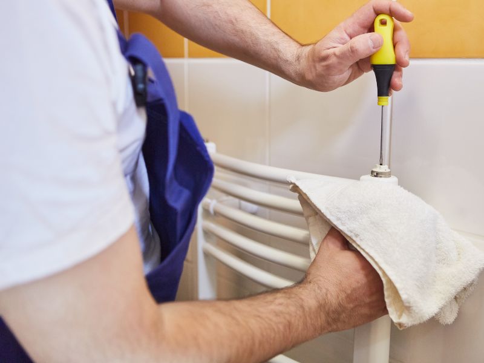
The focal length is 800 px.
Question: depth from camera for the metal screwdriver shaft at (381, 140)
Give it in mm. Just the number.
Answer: 1061

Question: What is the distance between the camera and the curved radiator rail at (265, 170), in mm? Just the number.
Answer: 1149

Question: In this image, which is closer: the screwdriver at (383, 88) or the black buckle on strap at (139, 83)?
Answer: black buckle on strap

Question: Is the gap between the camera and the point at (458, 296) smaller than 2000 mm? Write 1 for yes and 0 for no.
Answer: 1

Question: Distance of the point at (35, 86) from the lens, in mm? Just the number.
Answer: 752

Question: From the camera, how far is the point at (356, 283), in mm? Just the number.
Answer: 967

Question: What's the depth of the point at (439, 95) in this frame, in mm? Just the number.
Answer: 1058

